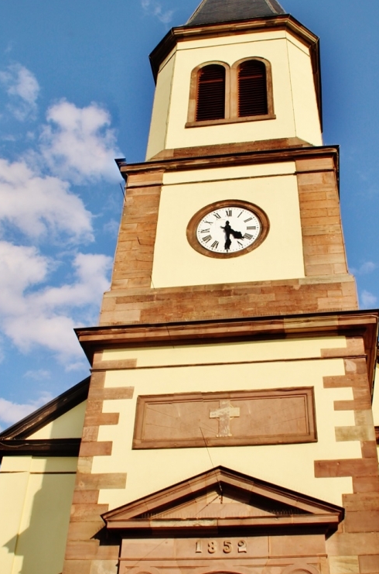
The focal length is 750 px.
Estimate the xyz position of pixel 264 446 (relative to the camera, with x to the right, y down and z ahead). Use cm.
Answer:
(106, 226, 1048)

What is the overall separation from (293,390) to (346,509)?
6.50 feet

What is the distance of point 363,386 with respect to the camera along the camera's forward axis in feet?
35.5

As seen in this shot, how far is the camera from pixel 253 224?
1391 cm

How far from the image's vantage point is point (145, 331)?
12083mm

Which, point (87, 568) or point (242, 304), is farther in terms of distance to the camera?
point (242, 304)

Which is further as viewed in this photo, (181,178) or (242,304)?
(181,178)

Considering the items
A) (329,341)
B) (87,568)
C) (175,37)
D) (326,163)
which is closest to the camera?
(87,568)

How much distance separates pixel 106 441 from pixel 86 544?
157 cm

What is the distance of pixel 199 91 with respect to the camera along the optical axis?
1736 centimetres

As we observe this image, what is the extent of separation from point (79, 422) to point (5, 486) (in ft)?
5.82

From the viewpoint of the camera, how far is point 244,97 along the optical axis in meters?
16.8

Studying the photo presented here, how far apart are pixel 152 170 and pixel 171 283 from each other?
320 cm

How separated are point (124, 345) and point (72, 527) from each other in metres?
3.15

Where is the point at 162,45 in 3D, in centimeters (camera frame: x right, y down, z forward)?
(-68, -599, 1900)

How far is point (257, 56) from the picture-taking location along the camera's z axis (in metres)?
17.6

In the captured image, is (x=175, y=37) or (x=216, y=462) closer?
(x=216, y=462)

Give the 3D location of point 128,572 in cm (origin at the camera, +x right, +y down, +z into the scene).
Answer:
(-79, 372, 959)

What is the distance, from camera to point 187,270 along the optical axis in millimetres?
13338

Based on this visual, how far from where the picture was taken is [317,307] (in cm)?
1213

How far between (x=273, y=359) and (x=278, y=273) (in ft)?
6.60

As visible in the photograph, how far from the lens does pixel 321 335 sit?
1162 centimetres

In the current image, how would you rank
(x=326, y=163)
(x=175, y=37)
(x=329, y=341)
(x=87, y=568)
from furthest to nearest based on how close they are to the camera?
(x=175, y=37), (x=326, y=163), (x=329, y=341), (x=87, y=568)
